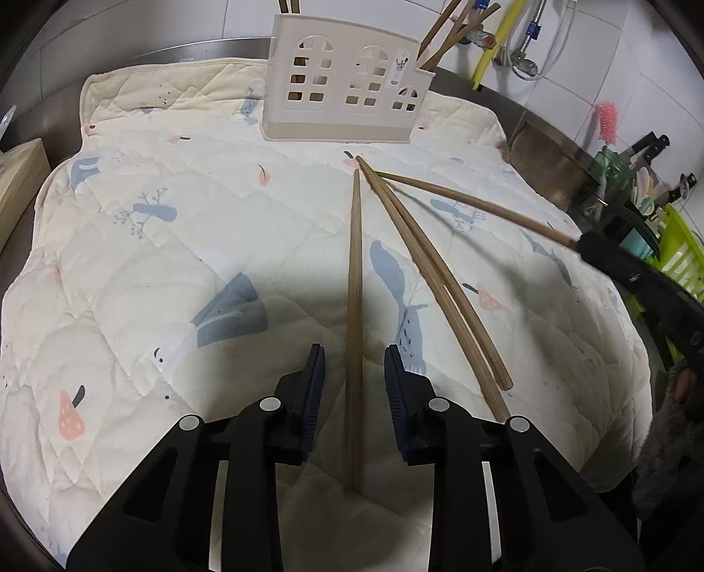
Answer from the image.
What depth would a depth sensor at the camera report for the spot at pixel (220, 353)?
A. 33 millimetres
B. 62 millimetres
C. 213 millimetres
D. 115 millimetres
D. 115 millimetres
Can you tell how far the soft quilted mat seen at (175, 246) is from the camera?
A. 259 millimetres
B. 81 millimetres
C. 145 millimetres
C. 145 millimetres
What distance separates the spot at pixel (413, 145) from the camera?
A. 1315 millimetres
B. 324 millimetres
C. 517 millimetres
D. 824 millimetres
B. 324 millimetres
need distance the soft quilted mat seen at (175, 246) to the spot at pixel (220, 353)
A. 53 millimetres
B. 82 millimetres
B. 82 millimetres
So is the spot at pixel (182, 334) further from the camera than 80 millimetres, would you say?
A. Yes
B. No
A. Yes
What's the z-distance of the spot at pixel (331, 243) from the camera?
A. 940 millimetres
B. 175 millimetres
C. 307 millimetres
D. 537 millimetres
B. 175 millimetres
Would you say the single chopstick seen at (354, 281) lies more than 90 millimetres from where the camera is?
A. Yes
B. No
A. Yes
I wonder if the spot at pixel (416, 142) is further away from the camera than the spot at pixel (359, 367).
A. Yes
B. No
A. Yes
